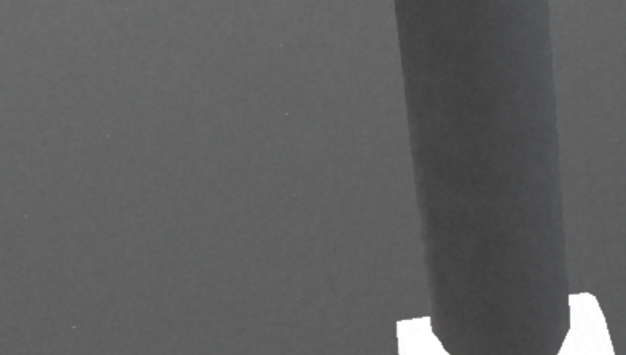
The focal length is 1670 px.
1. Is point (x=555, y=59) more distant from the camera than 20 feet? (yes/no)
no
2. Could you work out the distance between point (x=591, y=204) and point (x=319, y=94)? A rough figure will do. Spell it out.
two feet
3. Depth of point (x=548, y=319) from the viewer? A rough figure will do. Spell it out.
two feet
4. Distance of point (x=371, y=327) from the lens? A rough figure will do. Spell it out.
seven feet
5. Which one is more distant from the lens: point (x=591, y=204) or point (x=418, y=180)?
point (x=591, y=204)
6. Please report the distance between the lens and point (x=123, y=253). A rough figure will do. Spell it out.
eight feet
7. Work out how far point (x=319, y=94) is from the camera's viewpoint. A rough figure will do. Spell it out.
nine feet
